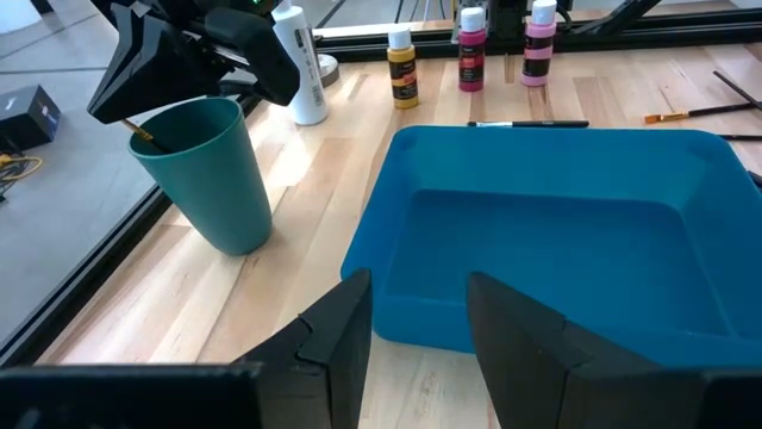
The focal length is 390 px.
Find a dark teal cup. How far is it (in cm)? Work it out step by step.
Pixel: (207, 176)
Opposite edges: (177, 205), (250, 144)
Apparent size = √((250 - 177)² + (205 - 144)²) = 95 px
Physical size ≈ 7.6 cm
Distance from the camera = focal length × physical size / apparent size = 390 × 7.6 / 95 = 31.2 cm
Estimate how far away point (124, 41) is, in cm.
26.3
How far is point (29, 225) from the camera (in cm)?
189.9
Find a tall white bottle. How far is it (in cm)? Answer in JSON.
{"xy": [307, 106], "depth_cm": 49.4}
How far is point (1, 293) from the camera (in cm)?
158.8
